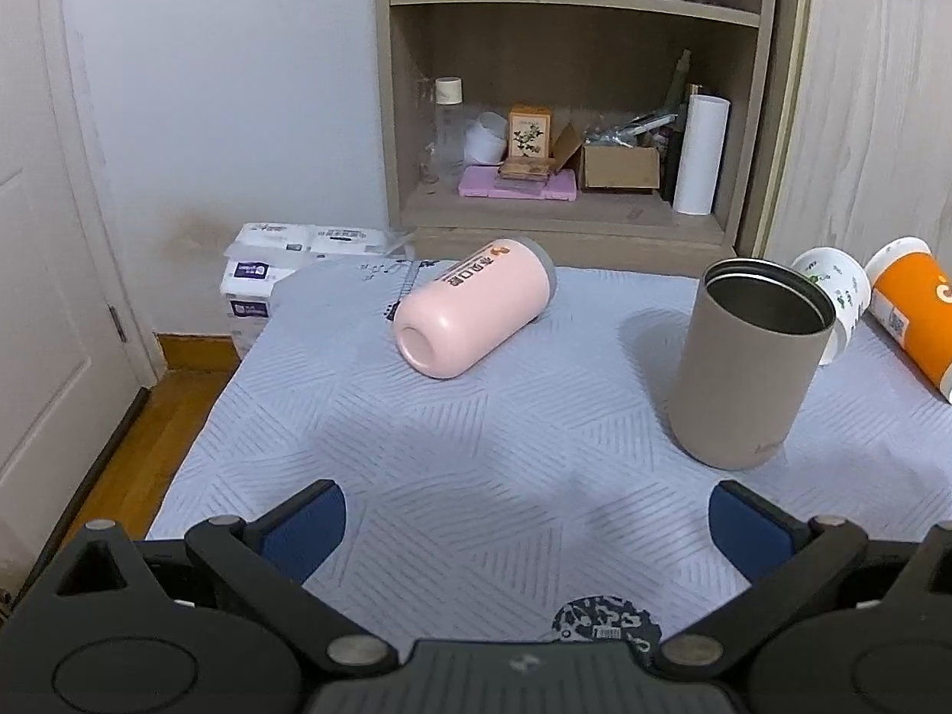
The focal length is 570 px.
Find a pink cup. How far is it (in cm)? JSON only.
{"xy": [465, 313], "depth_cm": 34.3}
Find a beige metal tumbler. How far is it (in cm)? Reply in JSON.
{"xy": [740, 399], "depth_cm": 27.5}
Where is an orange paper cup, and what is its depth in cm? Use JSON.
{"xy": [918, 306], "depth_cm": 37.7}
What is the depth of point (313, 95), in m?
0.98
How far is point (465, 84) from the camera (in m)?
0.89
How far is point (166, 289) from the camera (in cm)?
125.4
